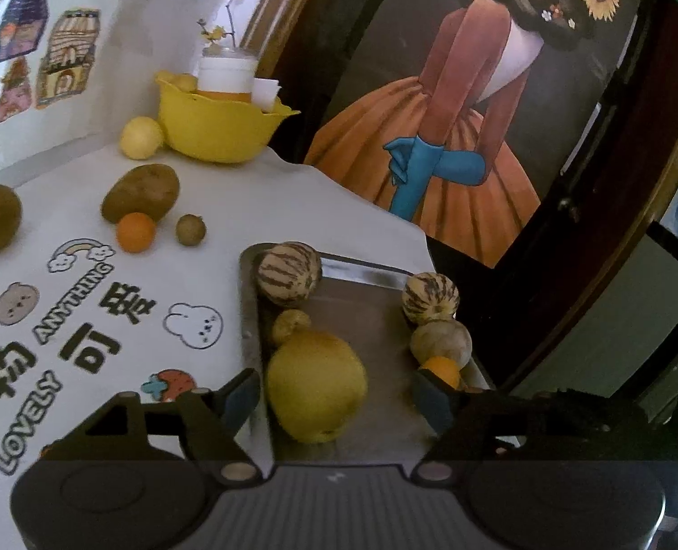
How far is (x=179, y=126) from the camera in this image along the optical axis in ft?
1.200

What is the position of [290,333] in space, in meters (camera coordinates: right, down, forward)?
(-0.031, 0.038, 0.213)

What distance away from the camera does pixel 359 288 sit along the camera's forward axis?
325mm

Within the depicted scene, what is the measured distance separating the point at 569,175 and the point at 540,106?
0.684 ft

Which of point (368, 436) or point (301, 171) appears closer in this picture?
point (368, 436)

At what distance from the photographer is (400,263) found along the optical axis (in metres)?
0.428

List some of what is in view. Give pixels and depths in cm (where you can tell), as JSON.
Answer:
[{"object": "printed tablecloth", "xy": [86, 306], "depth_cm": 17.2}, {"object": "potato", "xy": [140, 198], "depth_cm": 23.6}, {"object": "metal tray", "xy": [365, 301], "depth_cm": 31.2}, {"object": "big yellow fruit", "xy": [316, 387], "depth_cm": 15.3}, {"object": "yellow bowl", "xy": [217, 126], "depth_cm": 37.0}, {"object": "small brown fruit", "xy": [291, 326]}]

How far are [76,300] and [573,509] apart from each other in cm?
25.4

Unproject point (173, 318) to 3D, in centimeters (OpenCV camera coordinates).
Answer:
(-11.1, 2.8, 20.3)

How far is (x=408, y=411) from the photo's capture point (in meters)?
0.222

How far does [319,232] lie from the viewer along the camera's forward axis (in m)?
0.396

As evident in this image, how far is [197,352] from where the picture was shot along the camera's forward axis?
191mm

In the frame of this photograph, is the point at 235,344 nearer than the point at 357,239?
Yes

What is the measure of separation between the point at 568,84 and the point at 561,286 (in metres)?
0.541

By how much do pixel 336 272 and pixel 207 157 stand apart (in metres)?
0.247

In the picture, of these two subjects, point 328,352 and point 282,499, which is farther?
point 328,352

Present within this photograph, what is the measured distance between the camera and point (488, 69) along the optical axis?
620 millimetres

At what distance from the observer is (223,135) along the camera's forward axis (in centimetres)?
38.4
